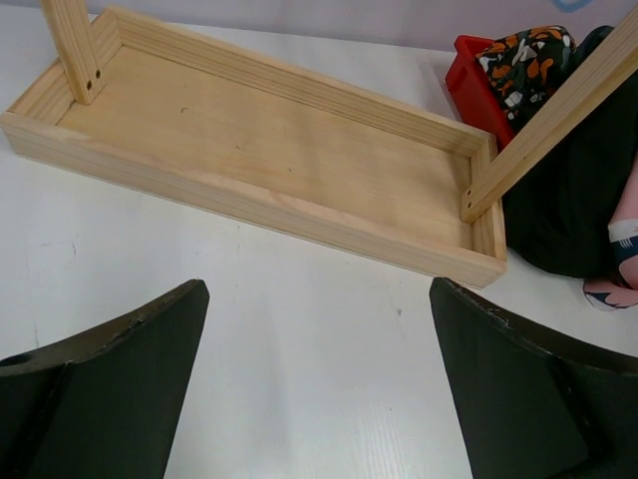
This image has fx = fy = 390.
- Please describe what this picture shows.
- A shallow wooden tray with upright wooden posts rests on a white surface beside a red bin and assorted fabrics, with two dark gripper fingers in the foreground.
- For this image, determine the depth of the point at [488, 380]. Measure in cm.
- Approx. 10 centimeters
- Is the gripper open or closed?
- The gripper is open.
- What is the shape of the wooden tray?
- Long and rectangular
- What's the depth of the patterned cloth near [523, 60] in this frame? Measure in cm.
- Approx. 51 centimeters
